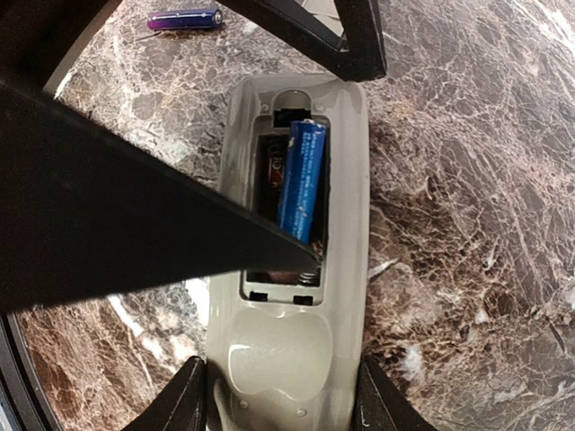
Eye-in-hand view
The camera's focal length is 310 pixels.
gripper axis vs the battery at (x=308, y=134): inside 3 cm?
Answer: Nope
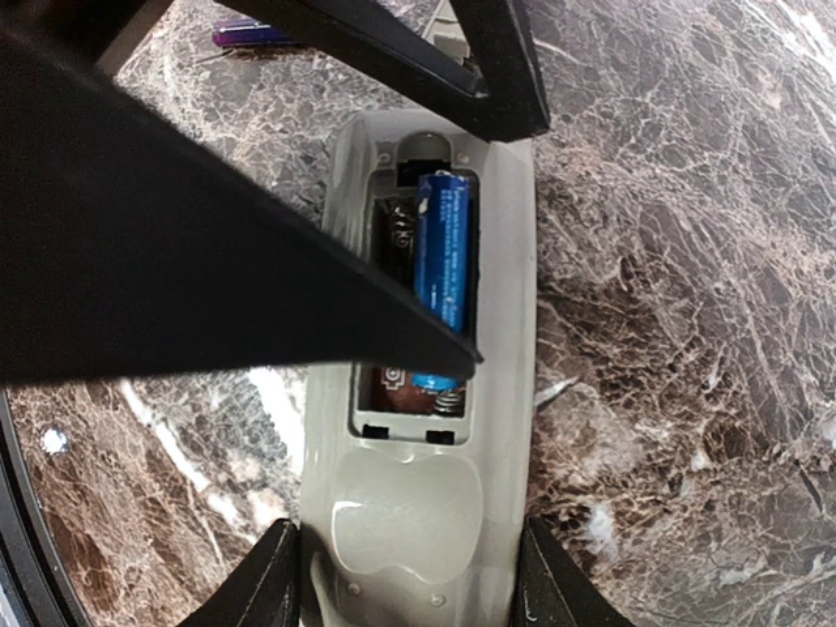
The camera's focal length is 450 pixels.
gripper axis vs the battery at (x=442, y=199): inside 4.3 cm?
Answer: Nope
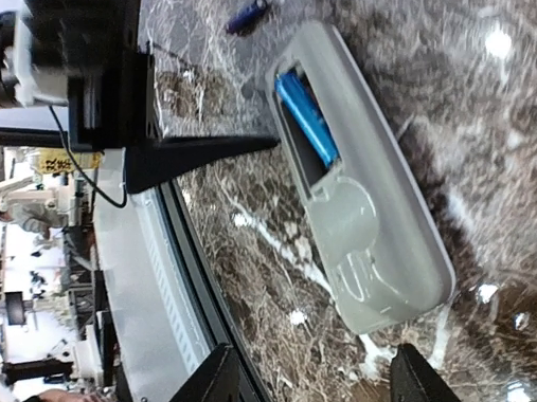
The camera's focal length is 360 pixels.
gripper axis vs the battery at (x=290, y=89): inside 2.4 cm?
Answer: Nope
